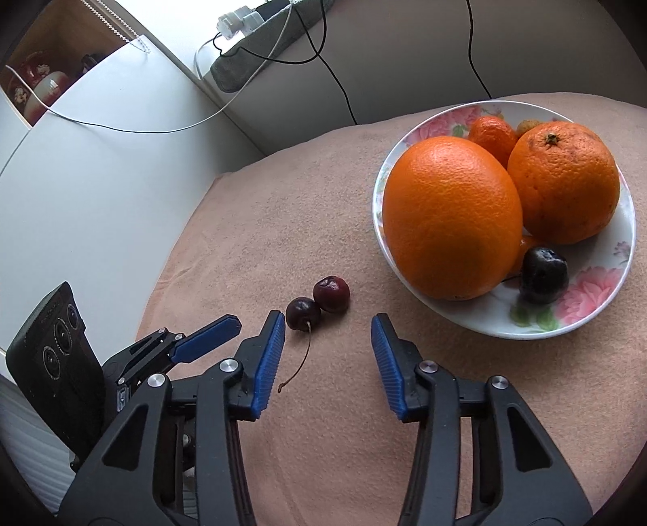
[INFO] shallower of pixel (515, 353) and pixel (159, 286): pixel (515, 353)
[INFO] pixel (184, 291) camera distance: 30.2 cm
[INFO] pixel (277, 51) vs pixel (276, 329) closest: pixel (276, 329)
[INFO] pixel (235, 263) depth (from camera): 26.4 cm
